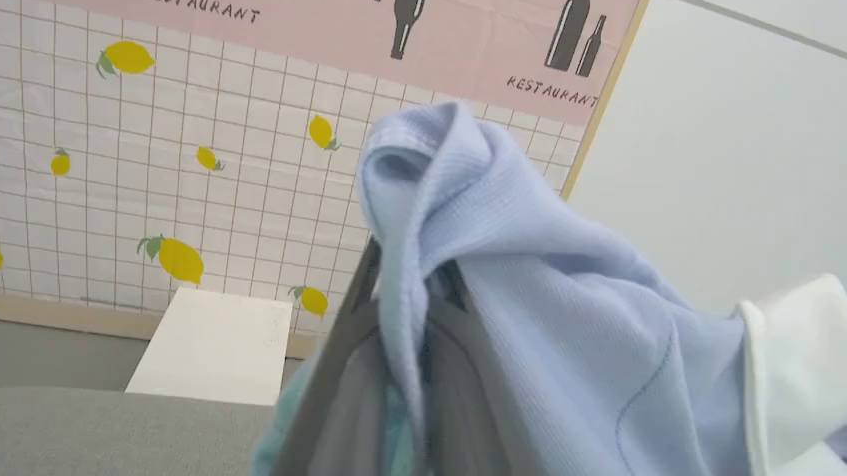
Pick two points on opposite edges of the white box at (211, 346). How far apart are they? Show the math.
Real size ~ 21.7 cm
Endpoints: (154, 335), (283, 362)
Size in pixels = sqrt((283 - 154)**2 + (362 - 335)**2) = 132 px
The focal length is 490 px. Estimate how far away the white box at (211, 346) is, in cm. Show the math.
Depth = focal length * real size / size in pixels = 490 * 21.7 / 132 = 80.6 cm
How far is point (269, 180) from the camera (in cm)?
84.6
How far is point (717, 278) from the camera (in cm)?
128.2
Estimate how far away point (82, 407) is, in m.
0.421
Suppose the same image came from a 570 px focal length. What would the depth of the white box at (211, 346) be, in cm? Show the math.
Depth = focal length * real size / size in pixels = 570 * 21.7 / 132 = 93.7 cm
